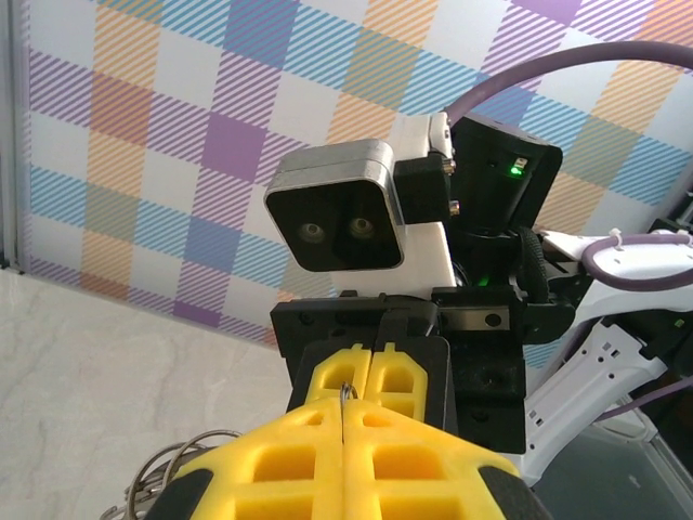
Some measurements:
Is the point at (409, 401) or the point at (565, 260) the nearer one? point at (409, 401)
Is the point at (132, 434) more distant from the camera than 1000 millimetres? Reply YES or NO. NO
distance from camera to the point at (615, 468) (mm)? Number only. 747
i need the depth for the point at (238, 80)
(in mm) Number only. 612
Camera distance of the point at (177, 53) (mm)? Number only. 599
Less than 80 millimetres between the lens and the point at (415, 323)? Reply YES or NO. NO
